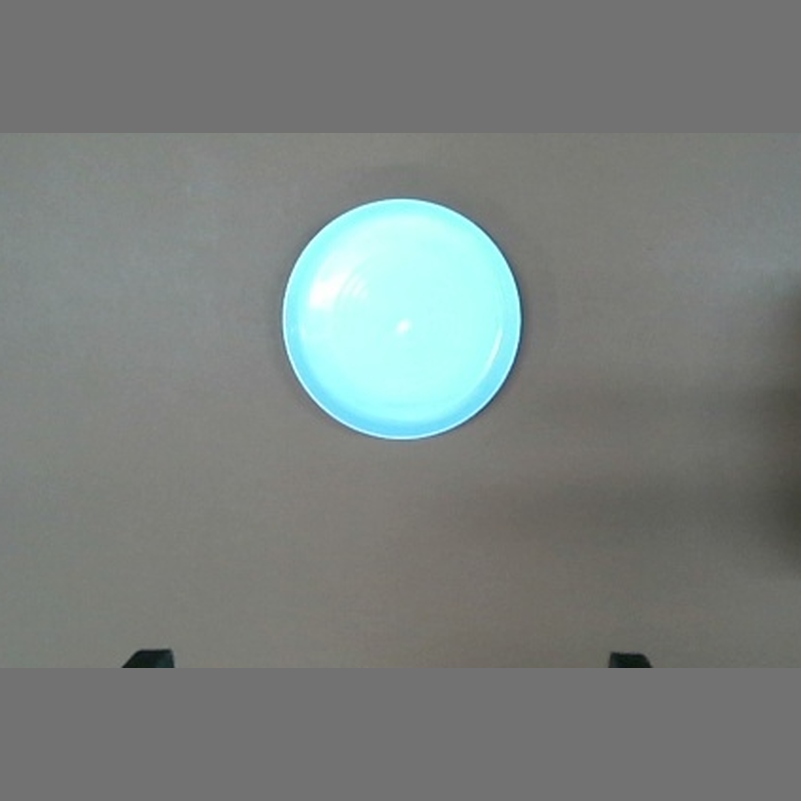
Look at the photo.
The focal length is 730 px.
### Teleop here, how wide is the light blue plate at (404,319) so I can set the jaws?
About 188 mm

